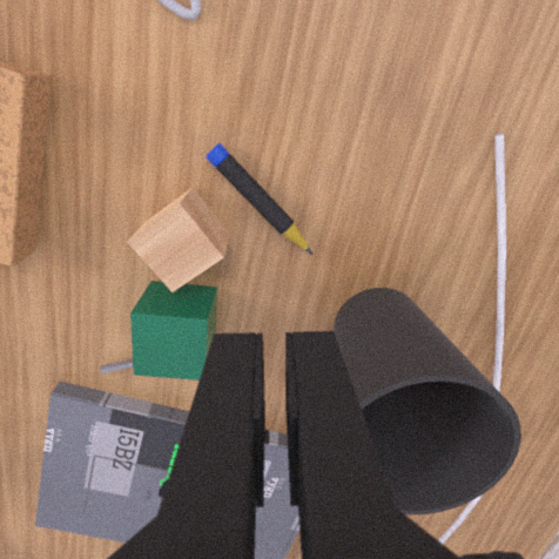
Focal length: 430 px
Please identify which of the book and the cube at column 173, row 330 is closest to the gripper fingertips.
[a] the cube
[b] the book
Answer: a
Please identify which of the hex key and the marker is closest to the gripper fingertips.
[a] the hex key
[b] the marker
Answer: b
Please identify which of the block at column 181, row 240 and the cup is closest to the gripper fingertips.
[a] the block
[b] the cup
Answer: a
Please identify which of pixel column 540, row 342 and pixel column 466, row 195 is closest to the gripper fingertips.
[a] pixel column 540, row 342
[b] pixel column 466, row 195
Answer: b
